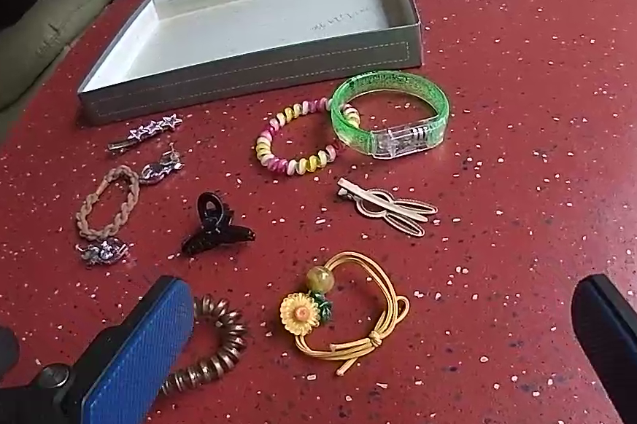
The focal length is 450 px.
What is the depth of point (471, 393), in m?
0.163
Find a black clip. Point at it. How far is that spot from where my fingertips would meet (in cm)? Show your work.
Where the fingertips would meet: pixel (384, 275), depth ≈ 12.9 cm
Black clip: pixel (216, 218), depth ≈ 22.6 cm
Ahead = object depth − fingertip depth = 22.6 − 12.9 = 9.7 cm
Right of the fingertips ≈ -8.8 cm
Down from the fingertips ≈ -0.1 cm
Distance = √(ahead² + right² + down²) = √(9.7² + (-8.8)² + (-0.1)²) = 13.1 cm
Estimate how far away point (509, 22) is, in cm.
37.9
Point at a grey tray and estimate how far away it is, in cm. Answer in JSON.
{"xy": [317, 17], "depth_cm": 41.1}
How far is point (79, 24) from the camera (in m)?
0.909
